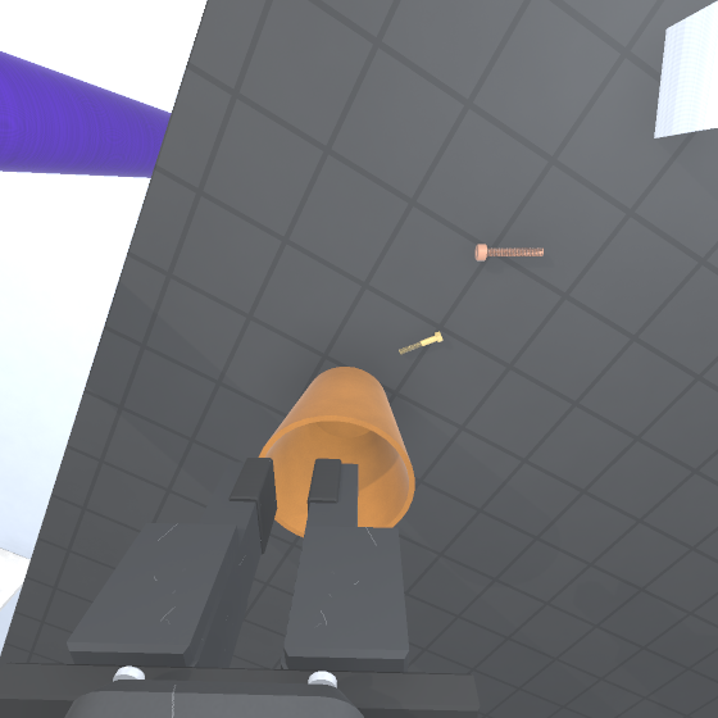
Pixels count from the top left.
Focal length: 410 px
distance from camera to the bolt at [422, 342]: 0.27 m
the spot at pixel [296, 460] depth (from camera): 0.26 m
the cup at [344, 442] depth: 0.29 m
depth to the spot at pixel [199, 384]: 0.29 m
